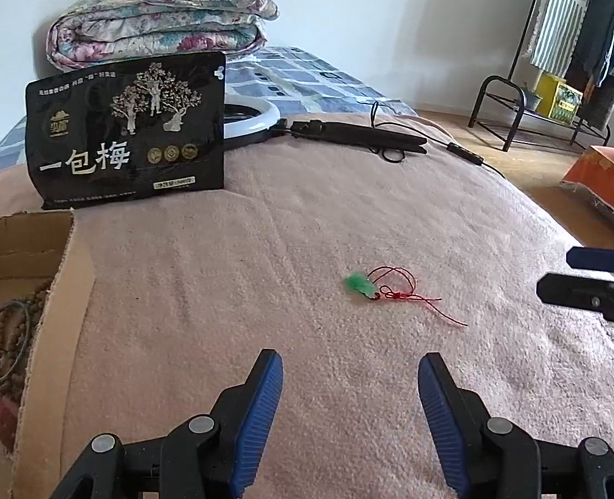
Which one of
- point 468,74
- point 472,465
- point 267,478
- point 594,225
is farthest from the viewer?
point 468,74

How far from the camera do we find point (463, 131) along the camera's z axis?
177.4 centimetres

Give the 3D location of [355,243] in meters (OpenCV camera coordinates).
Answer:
(0.045, -0.005, 0.324)

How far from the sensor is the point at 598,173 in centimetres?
117.4

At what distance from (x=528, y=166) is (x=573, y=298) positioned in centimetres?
183.8

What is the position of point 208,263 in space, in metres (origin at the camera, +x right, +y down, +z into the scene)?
(-0.084, 0.011, 0.285)

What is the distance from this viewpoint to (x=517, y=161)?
158.0 cm

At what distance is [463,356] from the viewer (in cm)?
23.5

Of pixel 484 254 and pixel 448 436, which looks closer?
pixel 448 436

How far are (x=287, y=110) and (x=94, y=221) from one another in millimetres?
446

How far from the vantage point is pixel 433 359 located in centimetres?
10.4

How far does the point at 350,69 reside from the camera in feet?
5.412

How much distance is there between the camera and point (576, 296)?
14.0 cm

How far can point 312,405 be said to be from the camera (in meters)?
0.199

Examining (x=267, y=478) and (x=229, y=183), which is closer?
(x=267, y=478)

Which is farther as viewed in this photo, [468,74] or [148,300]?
[468,74]

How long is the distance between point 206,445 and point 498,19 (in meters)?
2.481

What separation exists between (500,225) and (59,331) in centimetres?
46.4

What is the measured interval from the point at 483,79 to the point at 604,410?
2319 millimetres

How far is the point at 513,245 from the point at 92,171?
0.487 meters

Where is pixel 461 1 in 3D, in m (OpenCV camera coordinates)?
(0.841, -1.485, 1.473)

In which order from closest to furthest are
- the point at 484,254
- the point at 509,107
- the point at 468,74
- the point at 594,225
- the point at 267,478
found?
the point at 267,478 → the point at 484,254 → the point at 594,225 → the point at 509,107 → the point at 468,74

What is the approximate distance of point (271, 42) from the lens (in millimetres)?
1416
